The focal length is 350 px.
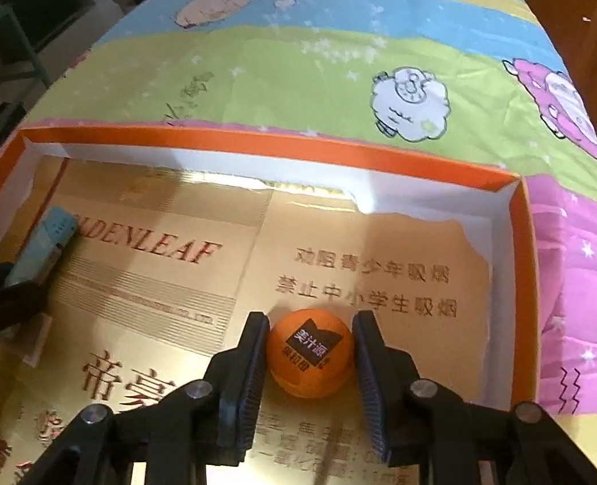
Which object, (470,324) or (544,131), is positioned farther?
(544,131)

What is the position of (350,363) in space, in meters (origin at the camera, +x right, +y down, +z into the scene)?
(0.017, 0.040, 0.112)

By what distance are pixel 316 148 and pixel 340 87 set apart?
88mm

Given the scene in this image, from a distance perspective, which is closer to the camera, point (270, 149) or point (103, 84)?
point (270, 149)

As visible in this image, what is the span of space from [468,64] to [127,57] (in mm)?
297

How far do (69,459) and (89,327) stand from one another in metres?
0.10

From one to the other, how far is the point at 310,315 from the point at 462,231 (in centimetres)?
8.0

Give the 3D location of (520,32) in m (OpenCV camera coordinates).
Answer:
(0.214, -0.203, 0.245)

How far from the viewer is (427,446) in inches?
2.48

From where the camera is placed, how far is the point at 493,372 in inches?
4.42

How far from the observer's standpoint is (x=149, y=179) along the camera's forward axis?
0.589ft

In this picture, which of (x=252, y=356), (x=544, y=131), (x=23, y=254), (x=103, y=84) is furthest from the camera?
(x=103, y=84)

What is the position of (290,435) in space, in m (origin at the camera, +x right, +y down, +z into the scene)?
(-0.004, 0.071, 0.115)

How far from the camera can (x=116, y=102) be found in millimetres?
229

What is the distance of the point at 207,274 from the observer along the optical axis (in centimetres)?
15.0

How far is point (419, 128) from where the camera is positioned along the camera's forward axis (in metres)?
0.18

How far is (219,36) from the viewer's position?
0.852ft

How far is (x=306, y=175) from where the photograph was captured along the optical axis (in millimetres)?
157

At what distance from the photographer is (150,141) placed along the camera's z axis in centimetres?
16.3

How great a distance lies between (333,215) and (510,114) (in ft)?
0.47

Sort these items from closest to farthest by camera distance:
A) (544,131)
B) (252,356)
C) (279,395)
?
(252,356) → (279,395) → (544,131)

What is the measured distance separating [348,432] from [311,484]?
0.02 metres

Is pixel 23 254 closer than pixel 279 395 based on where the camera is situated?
No
